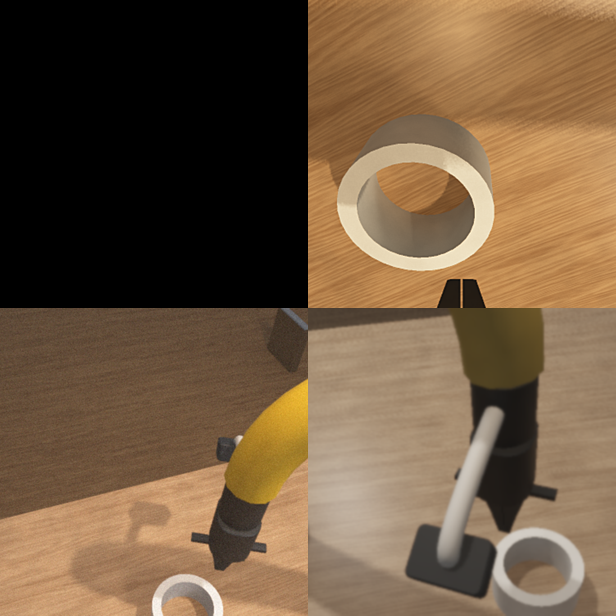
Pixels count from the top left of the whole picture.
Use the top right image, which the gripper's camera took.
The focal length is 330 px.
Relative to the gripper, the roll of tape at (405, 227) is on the left.
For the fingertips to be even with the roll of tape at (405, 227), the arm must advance 104 mm.
